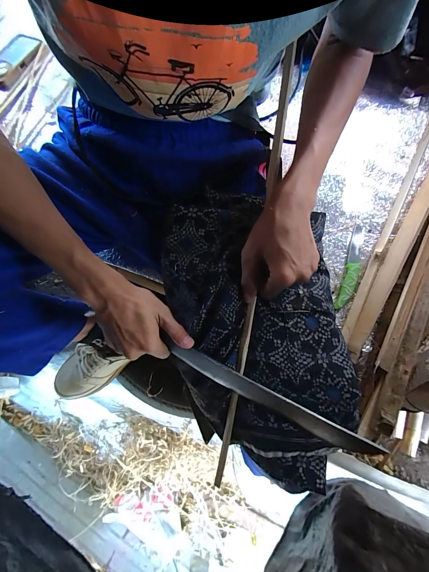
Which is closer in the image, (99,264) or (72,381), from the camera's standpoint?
(99,264)

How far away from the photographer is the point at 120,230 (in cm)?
37.1

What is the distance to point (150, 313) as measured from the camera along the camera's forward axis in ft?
1.08

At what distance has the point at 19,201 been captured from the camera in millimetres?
283

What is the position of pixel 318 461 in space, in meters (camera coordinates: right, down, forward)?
(0.126, 0.213, 0.320)

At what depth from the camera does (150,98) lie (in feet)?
0.87

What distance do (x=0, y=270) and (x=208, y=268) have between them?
0.28 metres

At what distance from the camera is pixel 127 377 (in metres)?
0.61

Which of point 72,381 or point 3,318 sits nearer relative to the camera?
point 3,318

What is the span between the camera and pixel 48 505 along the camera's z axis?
787 millimetres

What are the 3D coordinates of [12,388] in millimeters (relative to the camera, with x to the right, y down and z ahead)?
(-660, 335, 860)

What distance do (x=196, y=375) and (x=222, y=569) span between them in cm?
83.5

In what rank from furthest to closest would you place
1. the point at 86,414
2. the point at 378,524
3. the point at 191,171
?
the point at 86,414
the point at 378,524
the point at 191,171

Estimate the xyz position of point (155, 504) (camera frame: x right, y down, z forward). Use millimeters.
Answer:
(-181, 668, 805)

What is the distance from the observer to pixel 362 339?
0.42 meters

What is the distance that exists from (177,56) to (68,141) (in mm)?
216

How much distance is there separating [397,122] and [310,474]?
693mm

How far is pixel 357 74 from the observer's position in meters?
0.31

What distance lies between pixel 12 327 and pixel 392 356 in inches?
22.26

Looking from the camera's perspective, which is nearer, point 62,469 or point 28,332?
point 28,332

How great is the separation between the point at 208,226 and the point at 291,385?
0.723ft

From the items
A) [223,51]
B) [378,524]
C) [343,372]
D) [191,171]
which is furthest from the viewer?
[378,524]

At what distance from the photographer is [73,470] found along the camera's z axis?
858mm
